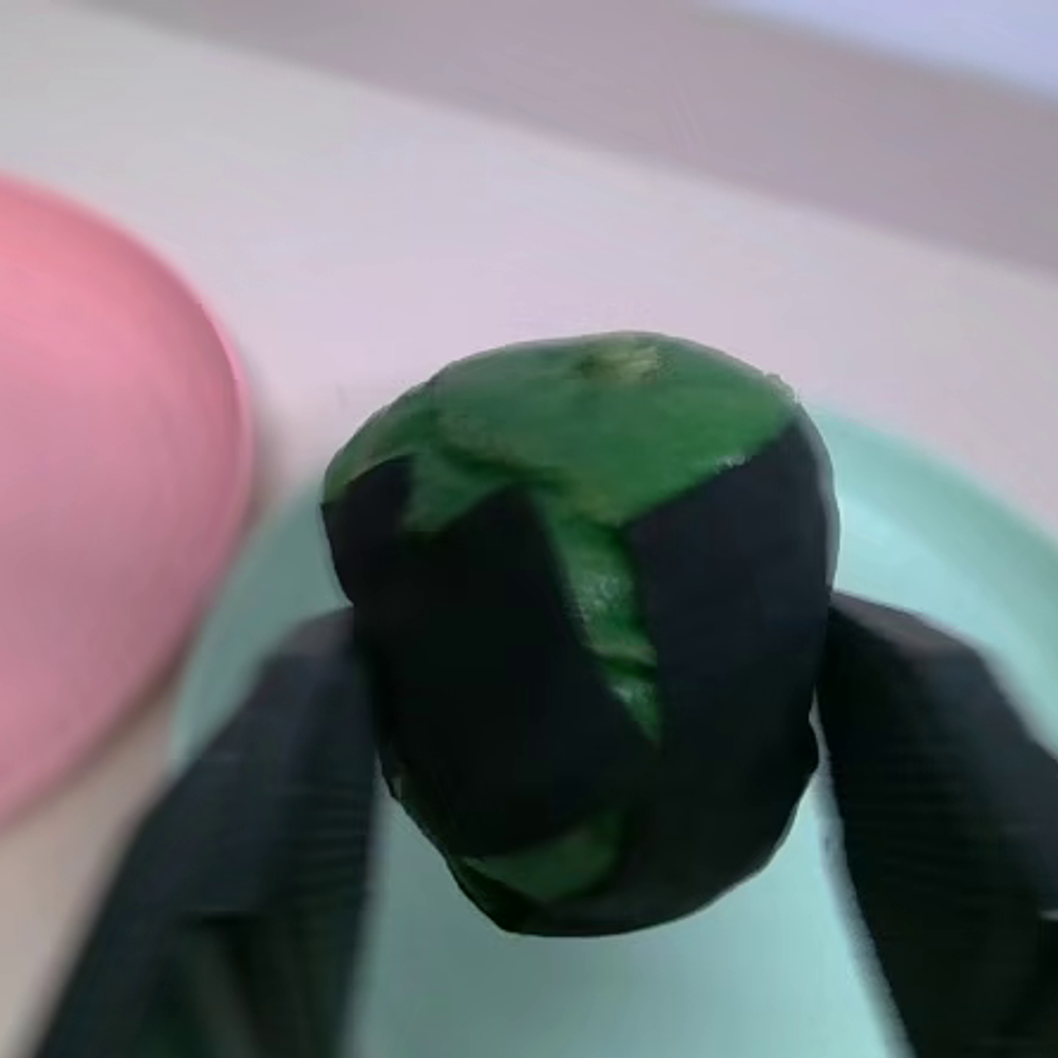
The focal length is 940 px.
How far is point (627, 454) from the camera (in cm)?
7.8
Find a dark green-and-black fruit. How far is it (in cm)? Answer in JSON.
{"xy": [582, 532], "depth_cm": 7.3}
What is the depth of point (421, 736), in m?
0.084
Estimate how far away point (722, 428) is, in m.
0.081
